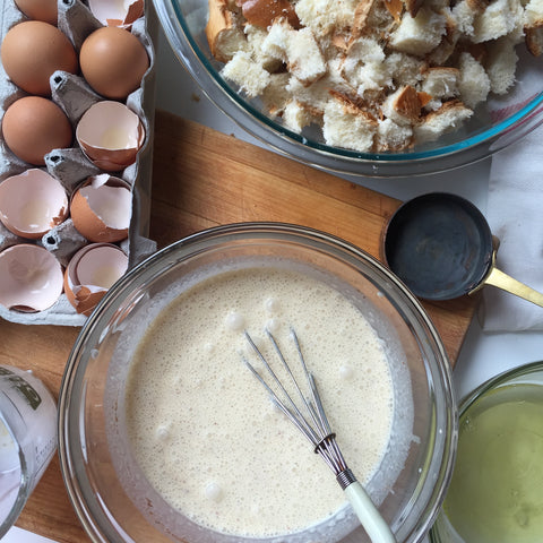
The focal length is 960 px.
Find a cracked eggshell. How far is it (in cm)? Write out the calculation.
Pixel: (93, 275)
Edges: (71, 304), (114, 246)
Apparent span = sqrt((114 - 71)^2 + (304 - 246)^2) = 72 px
Physical span ≈ 4.7 cm
Distance = focal length * physical span / apparent span = 960 * 4.7 / 72 = 62.7 cm
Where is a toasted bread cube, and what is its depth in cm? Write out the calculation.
Pixel: (441, 121)
Edges: (415, 137), (468, 108)
Apparent span = sqrt((468 - 415)^2 + (137 - 108)^2) = 60 px
Physical span ≈ 3.7 cm
Distance = focal length * physical span / apparent span = 960 * 3.7 / 60 = 59.2 cm
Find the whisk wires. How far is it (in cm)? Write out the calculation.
Pixel: (307, 406)
Edges: (246, 330), (348, 483)
Apparent span = sqrt((348 - 246)^2 + (483 - 330)^2) = 184 px
Physical span ≈ 11.4 cm
Distance = focal length * physical span / apparent span = 960 * 11.4 / 184 = 59.5 cm
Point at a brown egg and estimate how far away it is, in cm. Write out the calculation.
Pixel: (113, 61)
Edges: (98, 28), (127, 95)
Apparent span = sqrt((127 - 98)^2 + (95 - 28)^2) = 73 px
Physical span ≈ 4.6 cm
Distance = focal length * physical span / apparent span = 960 * 4.6 / 73 = 60.5 cm
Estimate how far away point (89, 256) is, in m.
0.616
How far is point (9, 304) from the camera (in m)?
0.622
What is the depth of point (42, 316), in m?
0.615
